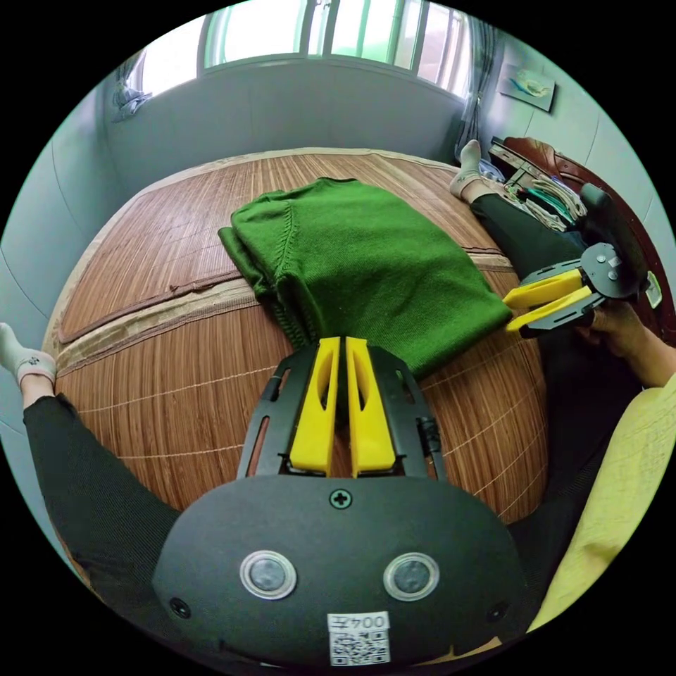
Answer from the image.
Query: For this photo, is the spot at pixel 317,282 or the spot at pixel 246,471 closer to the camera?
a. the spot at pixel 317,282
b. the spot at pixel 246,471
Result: b.
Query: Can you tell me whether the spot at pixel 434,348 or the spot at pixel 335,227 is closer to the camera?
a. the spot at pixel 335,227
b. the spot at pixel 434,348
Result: b.
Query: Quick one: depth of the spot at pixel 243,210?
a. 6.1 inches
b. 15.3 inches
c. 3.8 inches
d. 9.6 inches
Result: d.
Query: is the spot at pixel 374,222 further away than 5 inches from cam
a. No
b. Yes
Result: b.
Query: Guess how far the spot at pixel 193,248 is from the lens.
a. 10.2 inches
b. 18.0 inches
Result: a.
